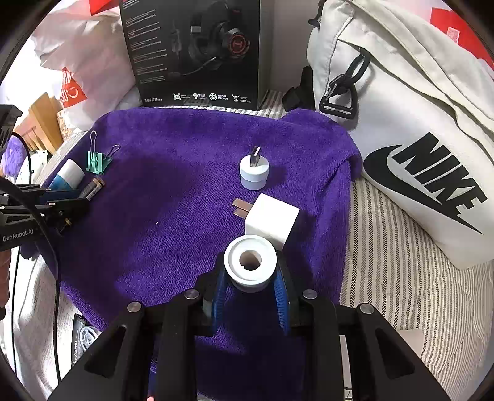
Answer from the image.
the round white USB adapter aperture needed (centimetres):
2
closer to viewer the white plug cube vs the round white USB adapter:
white plug cube
